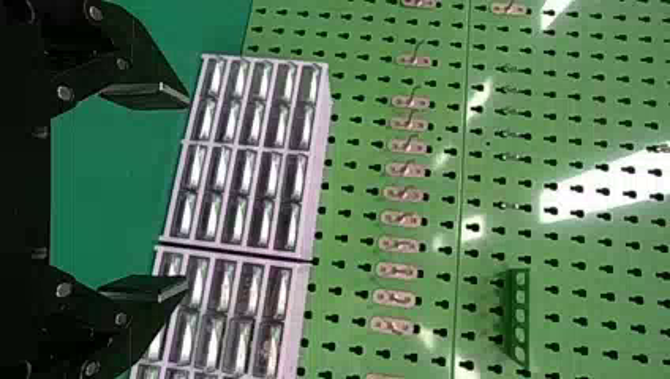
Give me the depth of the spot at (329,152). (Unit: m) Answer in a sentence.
From the viewpoint of this photo, the spot at (329,152) is 0.70 meters away.

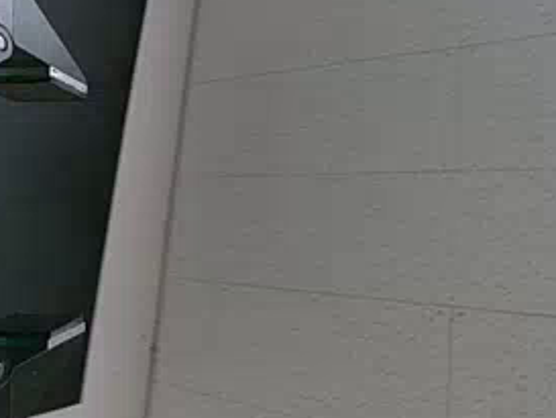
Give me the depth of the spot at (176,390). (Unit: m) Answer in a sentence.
From the viewpoint of this photo, the spot at (176,390) is 1.20 meters away.

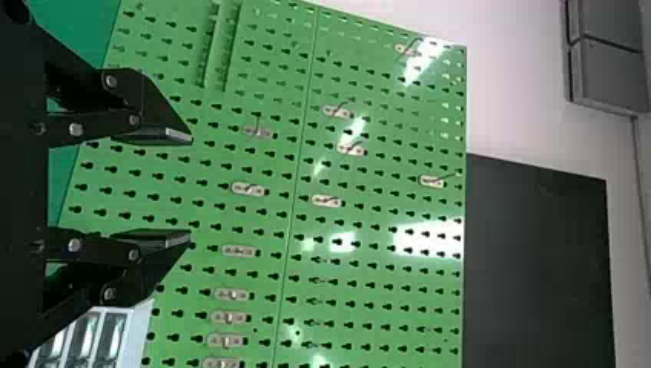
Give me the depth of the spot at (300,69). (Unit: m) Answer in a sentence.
From the viewpoint of this photo, the spot at (300,69) is 0.91 meters away.

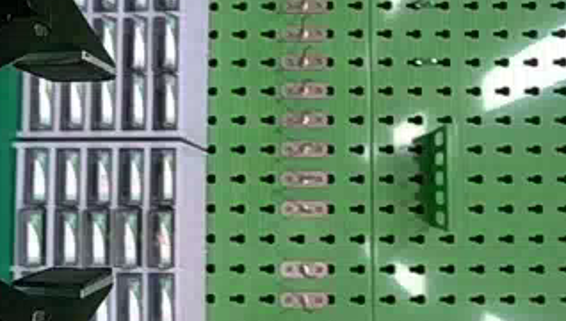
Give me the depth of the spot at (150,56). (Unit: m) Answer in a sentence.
From the viewpoint of this photo, the spot at (150,56) is 0.51 meters away.

